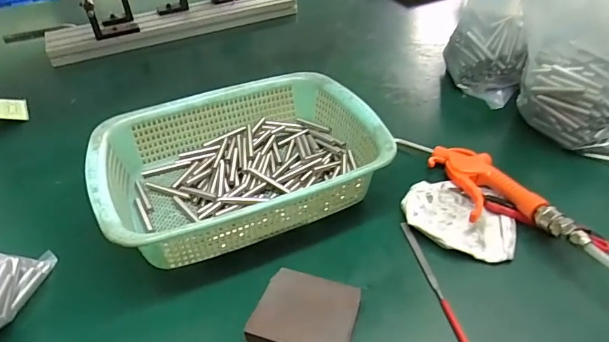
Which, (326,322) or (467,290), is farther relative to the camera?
(467,290)

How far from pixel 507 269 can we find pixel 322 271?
175 millimetres

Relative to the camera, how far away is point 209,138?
0.566m

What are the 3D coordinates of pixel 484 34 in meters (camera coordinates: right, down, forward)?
(0.261, -0.199, 0.632)

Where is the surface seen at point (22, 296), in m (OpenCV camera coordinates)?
(-0.263, 0.117, 0.406)

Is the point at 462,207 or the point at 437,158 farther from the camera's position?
the point at 437,158

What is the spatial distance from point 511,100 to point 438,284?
343 millimetres

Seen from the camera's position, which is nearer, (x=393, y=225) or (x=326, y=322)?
(x=326, y=322)

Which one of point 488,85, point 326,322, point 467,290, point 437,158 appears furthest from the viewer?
point 488,85

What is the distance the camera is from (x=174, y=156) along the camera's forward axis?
21.56 inches

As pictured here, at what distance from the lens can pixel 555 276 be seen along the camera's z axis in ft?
1.311

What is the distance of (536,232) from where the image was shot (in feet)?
1.434

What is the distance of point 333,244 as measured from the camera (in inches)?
17.62

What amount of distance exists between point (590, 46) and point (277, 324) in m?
0.446

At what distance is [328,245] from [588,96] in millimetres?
348

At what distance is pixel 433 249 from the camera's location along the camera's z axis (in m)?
0.432

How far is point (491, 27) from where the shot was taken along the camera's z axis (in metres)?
0.635

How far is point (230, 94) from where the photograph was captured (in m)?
0.553

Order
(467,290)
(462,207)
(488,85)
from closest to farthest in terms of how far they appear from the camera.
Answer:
(467,290) < (462,207) < (488,85)

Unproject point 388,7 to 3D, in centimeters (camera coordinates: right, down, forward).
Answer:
(17.6, -34.4, 91.3)

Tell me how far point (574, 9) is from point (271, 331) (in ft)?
1.530

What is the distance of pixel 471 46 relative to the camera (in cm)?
62.6

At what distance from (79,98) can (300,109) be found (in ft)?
1.261
